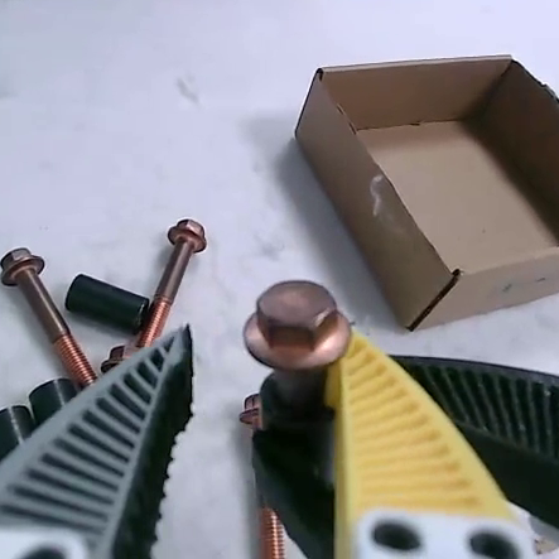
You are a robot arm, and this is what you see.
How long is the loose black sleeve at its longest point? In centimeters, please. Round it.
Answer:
around 4 cm
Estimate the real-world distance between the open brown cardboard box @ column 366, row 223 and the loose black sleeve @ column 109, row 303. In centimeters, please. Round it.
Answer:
around 14 cm
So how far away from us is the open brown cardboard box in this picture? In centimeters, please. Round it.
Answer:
around 30 cm
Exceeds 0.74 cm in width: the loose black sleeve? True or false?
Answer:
true
